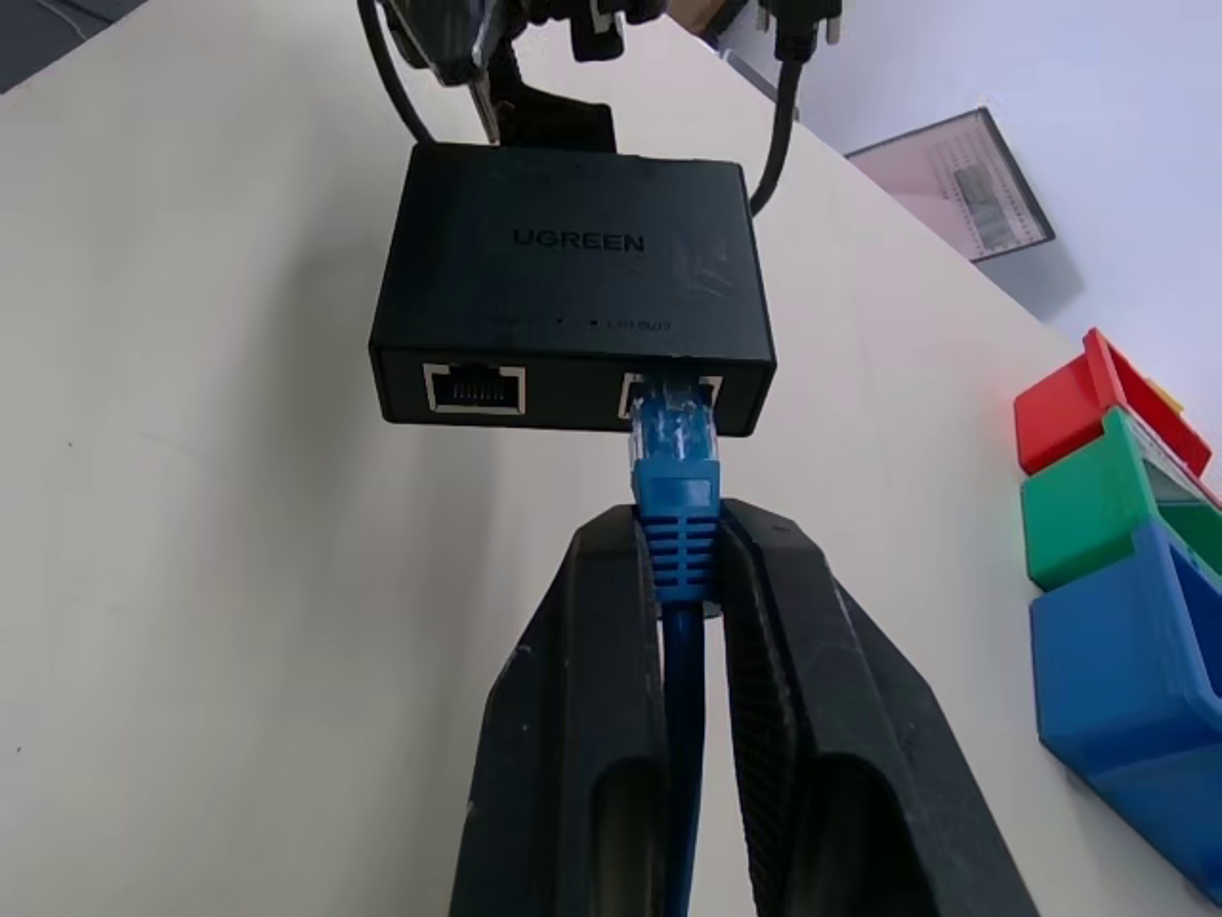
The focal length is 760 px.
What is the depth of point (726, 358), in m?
0.123
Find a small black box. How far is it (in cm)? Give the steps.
Pixel: (554, 276)
Endpoints: (385, 281), (763, 297)
Apparent size = √((763 - 385)² + (297 - 281)²) = 378 px
Real size ≈ 6.5 cm
Depth = focal length · real size / apparent size = 760 · 6.5 / 378 = 13.1 cm
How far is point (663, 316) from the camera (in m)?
0.128
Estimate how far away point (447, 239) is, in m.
0.134
